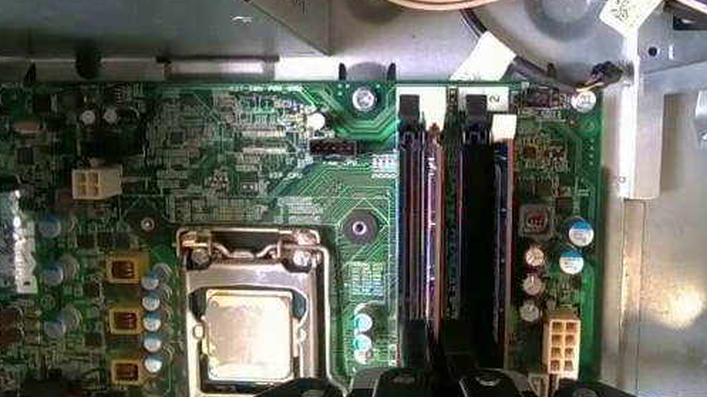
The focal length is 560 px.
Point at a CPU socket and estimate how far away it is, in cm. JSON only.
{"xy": [252, 279], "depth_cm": 19.2}
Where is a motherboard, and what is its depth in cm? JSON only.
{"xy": [160, 251], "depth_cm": 19.7}
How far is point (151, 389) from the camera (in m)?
0.201
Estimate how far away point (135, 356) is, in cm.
19.6
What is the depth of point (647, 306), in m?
0.206
